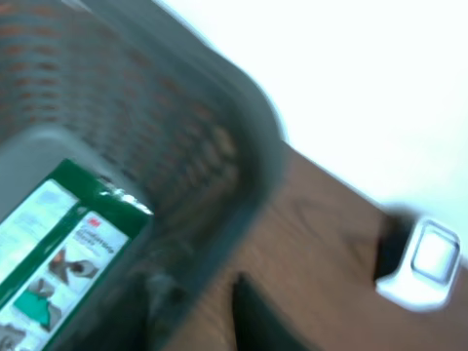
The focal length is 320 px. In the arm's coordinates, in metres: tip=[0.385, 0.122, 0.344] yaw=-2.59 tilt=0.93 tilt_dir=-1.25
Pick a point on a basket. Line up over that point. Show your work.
Basket: at (24, 83)
Going straight down, the gripper lands at: (108, 313)
Gap right in the picture ~ -0.129 m
Gap up in the picture ~ 0.246 m
Picture right, in the arm's axes = (cos(yaw), sin(yaw)) = (cos(-2.59), sin(-2.59)) = (-0.852, -0.524)
Picture up, in the arm's axes = (-sin(yaw), cos(yaw)) = (0.524, -0.852)
Move = gap right * picture right + gap up * picture up = -0.129 * (-0.852, -0.524) + 0.246 * (0.524, -0.852) = (0.239, -0.142) m
Goal = tip + move = (0.385, 0.122) + (0.239, -0.142) = (0.624, -0.020) m
Distance to move = sqrt(0.239**2 + (-0.142)**2) = 0.278 m
Lined up already (within 0.02 m)? 0.278 >= 0.02, so no
